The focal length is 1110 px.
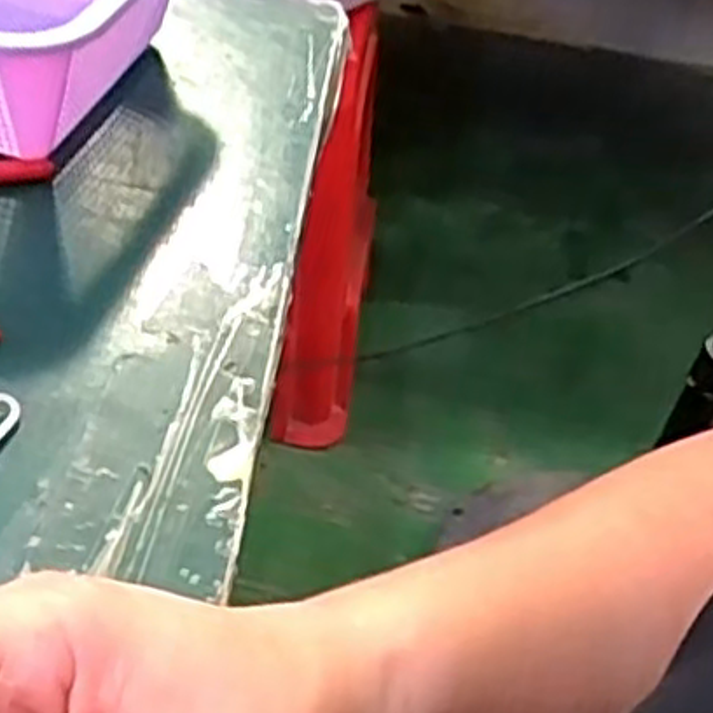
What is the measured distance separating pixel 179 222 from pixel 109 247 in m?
0.033

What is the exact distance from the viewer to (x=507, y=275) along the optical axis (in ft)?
5.812

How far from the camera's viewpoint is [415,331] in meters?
1.596

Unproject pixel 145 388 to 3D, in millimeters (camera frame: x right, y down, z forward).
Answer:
(-78, 12, 404)

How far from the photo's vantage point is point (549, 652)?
0.901 feet

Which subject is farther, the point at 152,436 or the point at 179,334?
the point at 179,334

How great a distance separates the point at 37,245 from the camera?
45.9 centimetres

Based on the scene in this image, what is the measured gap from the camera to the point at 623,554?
30.5cm

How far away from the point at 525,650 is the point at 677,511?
0.077 m

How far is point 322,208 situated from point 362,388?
0.242m

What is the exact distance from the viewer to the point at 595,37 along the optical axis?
2.227m

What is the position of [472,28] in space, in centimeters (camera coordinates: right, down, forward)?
(21.5, -61.7, 224.7)

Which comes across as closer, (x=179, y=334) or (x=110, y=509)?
(x=110, y=509)

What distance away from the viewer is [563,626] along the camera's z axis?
0.279 meters

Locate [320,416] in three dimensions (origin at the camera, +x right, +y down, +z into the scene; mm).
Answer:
(-46, 78, 1406)

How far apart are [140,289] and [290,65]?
195 millimetres

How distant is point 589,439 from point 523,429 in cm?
8.7

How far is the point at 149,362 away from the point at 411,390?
1094 mm

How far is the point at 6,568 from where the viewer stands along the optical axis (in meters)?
0.338

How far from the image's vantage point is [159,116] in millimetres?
536
